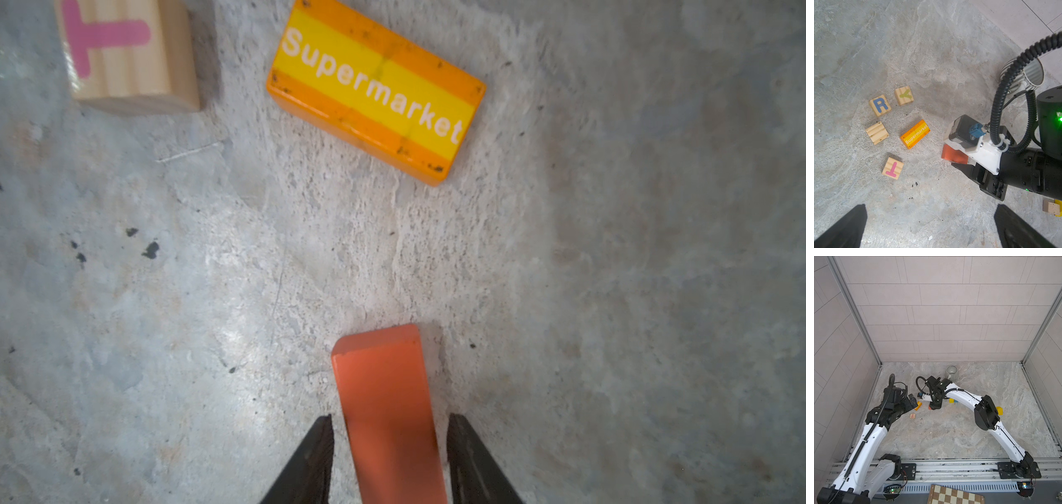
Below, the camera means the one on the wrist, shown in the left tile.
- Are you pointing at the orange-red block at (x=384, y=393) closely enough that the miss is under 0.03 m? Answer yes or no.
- Yes
